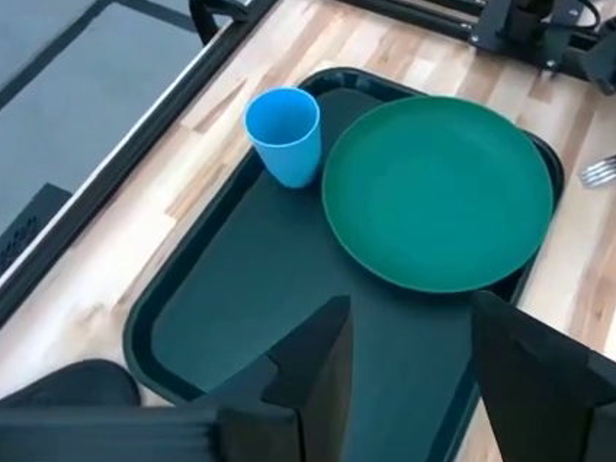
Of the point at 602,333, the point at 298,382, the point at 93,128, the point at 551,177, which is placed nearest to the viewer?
the point at 298,382

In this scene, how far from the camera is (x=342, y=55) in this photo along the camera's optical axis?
660 millimetres

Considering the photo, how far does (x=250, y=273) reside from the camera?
53.1 cm

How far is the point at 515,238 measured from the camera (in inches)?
19.12

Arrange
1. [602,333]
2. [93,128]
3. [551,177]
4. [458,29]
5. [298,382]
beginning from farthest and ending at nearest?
[93,128] → [458,29] → [551,177] → [602,333] → [298,382]

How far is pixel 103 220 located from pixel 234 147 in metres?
0.177

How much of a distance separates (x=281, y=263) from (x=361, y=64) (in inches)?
12.17

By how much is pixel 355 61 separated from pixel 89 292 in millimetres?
443

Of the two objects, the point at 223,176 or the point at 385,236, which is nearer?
the point at 385,236

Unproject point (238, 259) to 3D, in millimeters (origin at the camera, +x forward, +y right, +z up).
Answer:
(541, -75, -32)

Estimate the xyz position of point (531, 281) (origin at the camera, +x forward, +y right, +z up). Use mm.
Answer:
(484, 242, -54)

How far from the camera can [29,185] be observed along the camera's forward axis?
1708mm

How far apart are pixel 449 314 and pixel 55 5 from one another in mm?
2270

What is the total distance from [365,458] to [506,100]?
0.463m

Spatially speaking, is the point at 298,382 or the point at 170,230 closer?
the point at 298,382

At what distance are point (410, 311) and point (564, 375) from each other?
0.434m

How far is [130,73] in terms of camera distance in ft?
6.164

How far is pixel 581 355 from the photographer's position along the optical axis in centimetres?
6.8

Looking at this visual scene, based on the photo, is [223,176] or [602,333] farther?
[223,176]

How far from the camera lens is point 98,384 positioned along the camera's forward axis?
1.619 ft

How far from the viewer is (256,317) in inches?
20.02

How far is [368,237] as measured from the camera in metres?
0.515

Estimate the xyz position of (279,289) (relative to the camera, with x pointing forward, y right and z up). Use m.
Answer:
(0.518, -0.029, -0.064)
